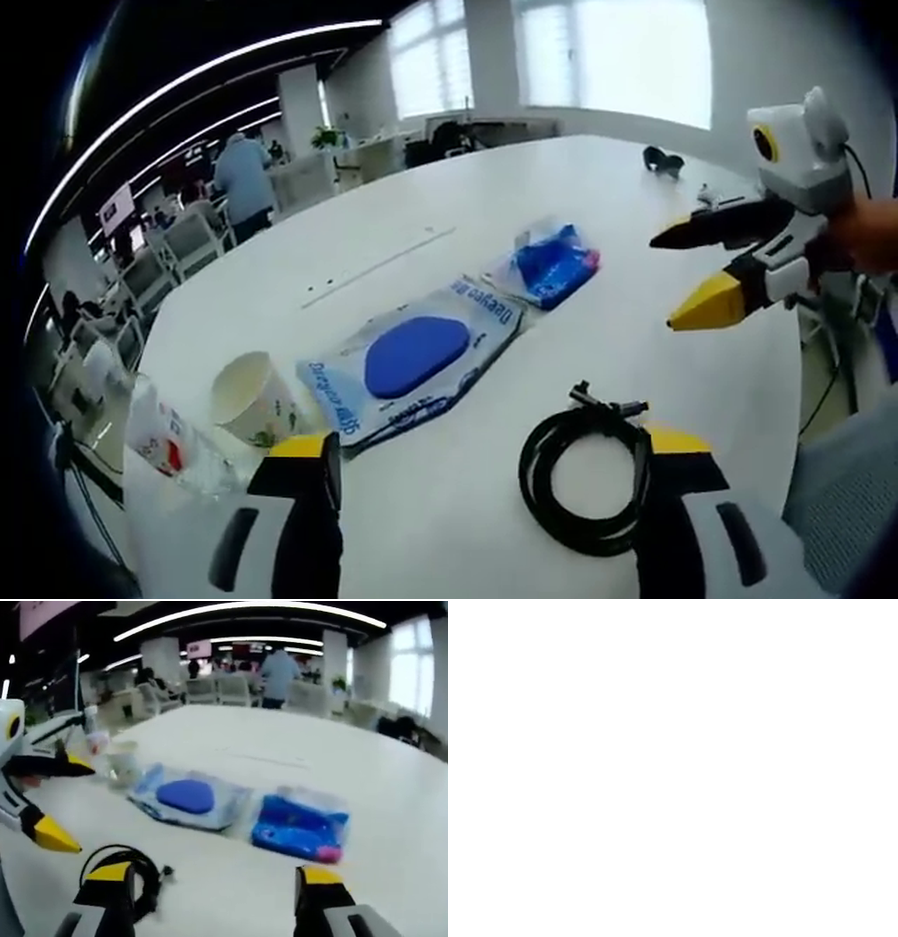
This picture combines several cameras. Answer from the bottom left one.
the surface at (219, 730) depth (from camera) (cm):
66
depth reading for the surface at (215, 880) (cm):
19
the surface at (289, 673) depth from viewpoint (cm):
222
deeper of the surface at (232, 839) and the surface at (331, 884):
surface at (232, 839)
depth to the surface at (261, 684) (cm):
266
camera-to-surface at (58, 712) distance (cm):
58
